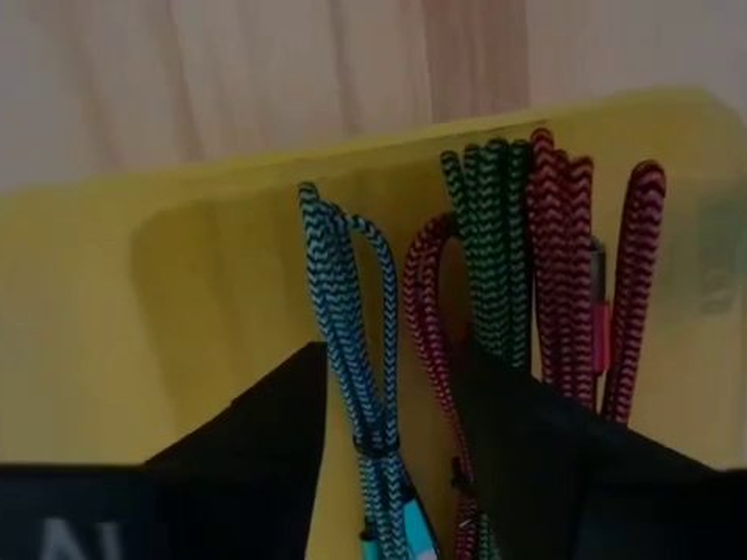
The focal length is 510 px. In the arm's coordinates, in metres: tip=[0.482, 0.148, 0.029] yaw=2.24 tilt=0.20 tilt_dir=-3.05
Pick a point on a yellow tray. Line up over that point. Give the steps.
Yellow tray: pixel (105, 304)
Spot straight below the gripper: (389, 348)
Offset right in the picture ≈ -0.071 m
Offset up in the picture ≈ 0.010 m
Picture right, in the arm's axes = (cos(yaw), sin(yaw)) = (cos(2.24), sin(2.24)) = (-0.620, 0.784)
Picture up, in the arm's axes = (-sin(yaw), cos(yaw)) = (-0.784, -0.620)
Move = offset right * picture right + offset up * picture up = -0.071 * (-0.620, 0.784) + 0.010 * (-0.784, -0.620) = (0.036, -0.062) m
New position = tip + move = (0.482, 0.148) + (0.036, -0.062) = (0.518, 0.086) m
Length of the move = sqrt(0.036^2 + (-0.062)^2) = 0.072 m
Lined up before moving (within 0.02 m)? 0.072 >= 0.02, so no
